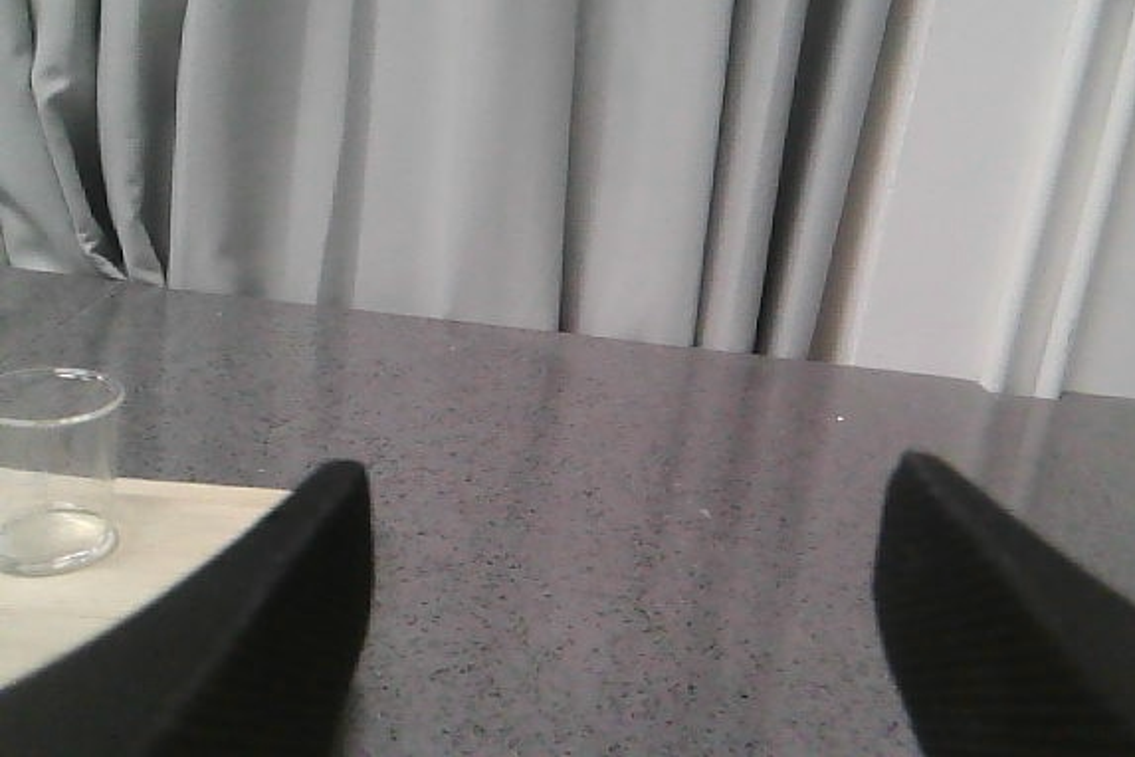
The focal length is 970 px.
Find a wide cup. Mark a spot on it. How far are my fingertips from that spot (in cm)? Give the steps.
Where the fingertips would meet: pixel (646, 523), depth: about 11.7 cm
Wide cup: pixel (60, 411), depth: about 35.7 cm
Ahead = object depth - fingertip depth = 35.7 - 11.7 = 24.0 cm
Right of the fingertips: about -21.2 cm
Down from the fingertips: about 2.3 cm
Total distance = sqrt(ahead^2 + right^2 + down^2) = sqrt(24.0^2 + (-21.2)^2 + 2.3^2) = 32.1 cm
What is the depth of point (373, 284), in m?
0.777
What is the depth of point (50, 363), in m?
0.570
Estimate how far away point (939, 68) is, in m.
0.756
